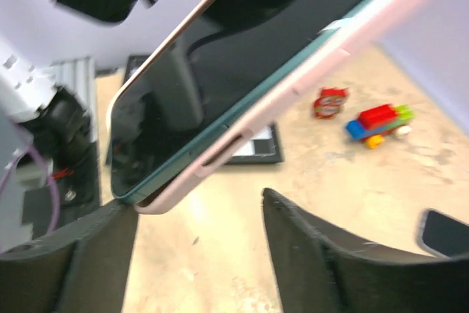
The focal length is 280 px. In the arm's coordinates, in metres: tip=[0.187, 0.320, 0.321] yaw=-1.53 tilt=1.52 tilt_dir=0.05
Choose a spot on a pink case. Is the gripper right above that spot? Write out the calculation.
Pink case: pixel (286, 94)
Spot straight below the gripper: (199, 210)
Offset right in the image ≈ 0.029 m
Offset up in the image ≈ -0.003 m
Image right, in the arm's axes = (cos(yaw), sin(yaw)) = (cos(-1.53), sin(-1.53)) = (0.041, -0.999)
Image up, in the arm's axes = (-sin(yaw), cos(yaw)) = (0.999, 0.041)
Move = offset right * image right + offset up * image up = 0.029 * (0.041, -0.999) + (-0.003) * (0.999, 0.041) = (-0.002, -0.029) m
Goal = tip + move = (0.187, 0.320) + (-0.002, -0.029) = (0.185, 0.291) m
Distance to move = sqrt((-0.002)^2 + (-0.029)^2) = 0.029 m
Lined up (within 0.02 m)? 0.029 >= 0.02, so no
